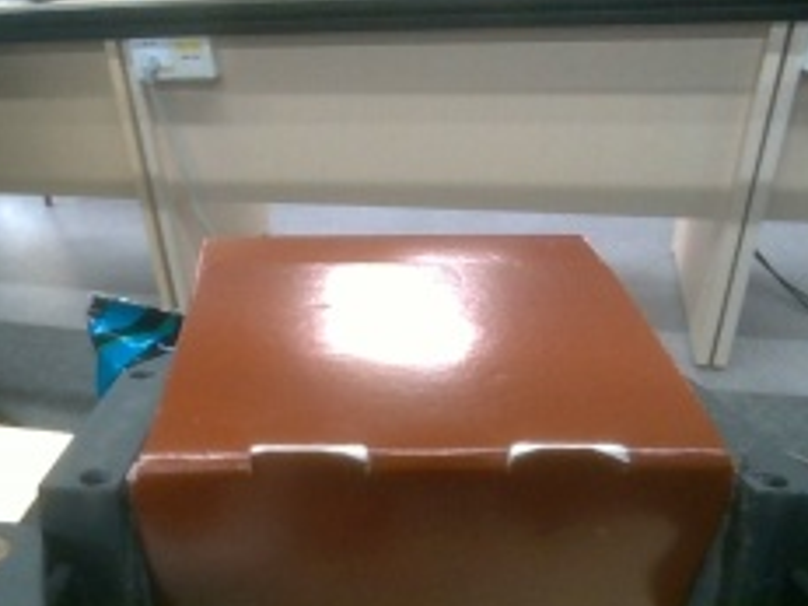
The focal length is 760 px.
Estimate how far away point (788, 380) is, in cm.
147.5
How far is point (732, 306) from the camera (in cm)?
144.6
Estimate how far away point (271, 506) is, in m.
0.07
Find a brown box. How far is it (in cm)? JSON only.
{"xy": [435, 467], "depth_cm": 6.8}
